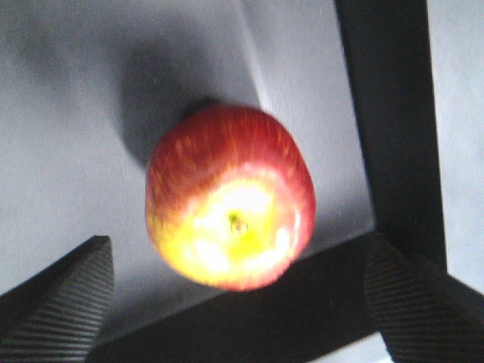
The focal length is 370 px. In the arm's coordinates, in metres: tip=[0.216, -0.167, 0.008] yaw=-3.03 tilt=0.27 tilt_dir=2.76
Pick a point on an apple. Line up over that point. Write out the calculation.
Apple: pixel (231, 200)
Spot straight below the gripper: (230, 232)
Gap right in the image ≈ 0.000 m
Gap up in the image ≈ 0.012 m
Image right, in the arm's axes = (cos(yaw), sin(yaw)) = (cos(-3.03), sin(-3.03)) = (-0.994, -0.111)
Image up, in the arm's axes = (-sin(yaw), cos(yaw)) = (0.111, -0.994)
Move = gap right · image right + gap up · image up = 0.000 · (-0.994, -0.111) + 0.012 · (0.111, -0.994) = (0.001, -0.012) m
Target = tip + move = (0.216, -0.167) + (0.001, -0.012) = (0.217, -0.179) m
Distance to move = √(0.001² + (-0.012)²) = 0.012 m
Lined up to begin with (within 0.02 m)? 0.012 < 0.02, so yes
